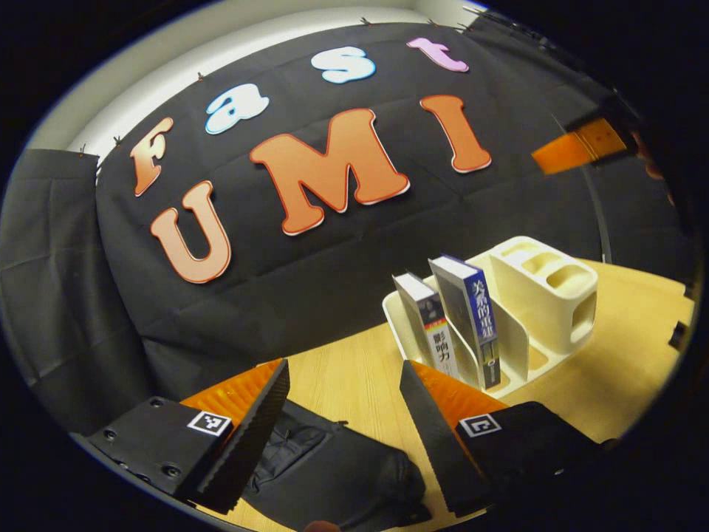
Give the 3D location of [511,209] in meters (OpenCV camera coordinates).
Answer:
(0.459, -0.188, 0.562)

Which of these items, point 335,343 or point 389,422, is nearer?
point 389,422

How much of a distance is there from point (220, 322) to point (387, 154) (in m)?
0.794

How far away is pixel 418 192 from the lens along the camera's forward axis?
1.949ft

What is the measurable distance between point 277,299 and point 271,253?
166 millimetres

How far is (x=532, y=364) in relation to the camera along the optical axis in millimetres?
306

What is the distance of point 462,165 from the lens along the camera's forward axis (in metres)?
0.548

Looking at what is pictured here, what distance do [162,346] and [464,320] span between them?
107.6 centimetres

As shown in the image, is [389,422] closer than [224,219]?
Yes

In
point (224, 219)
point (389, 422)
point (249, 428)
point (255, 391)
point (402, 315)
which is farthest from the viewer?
point (224, 219)

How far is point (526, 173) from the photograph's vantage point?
20.84 inches

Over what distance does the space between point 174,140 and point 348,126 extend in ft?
2.026

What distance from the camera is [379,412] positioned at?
37.4cm

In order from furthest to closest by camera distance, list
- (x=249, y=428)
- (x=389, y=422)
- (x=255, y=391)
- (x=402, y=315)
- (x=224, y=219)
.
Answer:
(x=224, y=219), (x=402, y=315), (x=389, y=422), (x=255, y=391), (x=249, y=428)

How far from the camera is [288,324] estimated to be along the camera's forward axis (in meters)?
0.717

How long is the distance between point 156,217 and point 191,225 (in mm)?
178

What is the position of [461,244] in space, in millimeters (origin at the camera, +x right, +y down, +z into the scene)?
(305, -69, 620)

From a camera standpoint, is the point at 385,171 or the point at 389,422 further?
the point at 385,171

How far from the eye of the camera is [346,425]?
0.364 m

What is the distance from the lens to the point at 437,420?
0.077 metres

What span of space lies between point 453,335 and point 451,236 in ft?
1.224

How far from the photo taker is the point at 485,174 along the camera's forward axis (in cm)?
55.4

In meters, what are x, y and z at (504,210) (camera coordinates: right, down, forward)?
(0.435, -0.181, 0.566)
